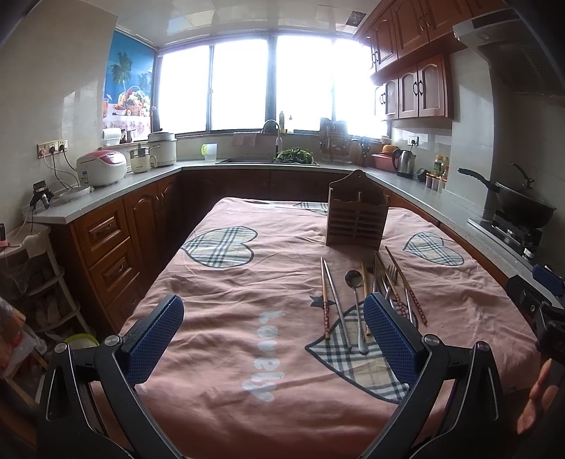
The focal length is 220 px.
### So how far away from us is point <156, 157> in this picture? I need it in feet. Roughly is fine. Write numbers in words.
five feet

### Checking: how far is point <99, 148> from my camera right now? I need it in feet. Roughly is fine. Write numbers in words.
four feet

### Which object, point <420, 238> or point <215, 64>, has more distance to the camera?
point <215, 64>

### Point <156, 157> is how far from point <309, 180>? I need it in feet. Roughly is fine. Write numbers in words.
four feet

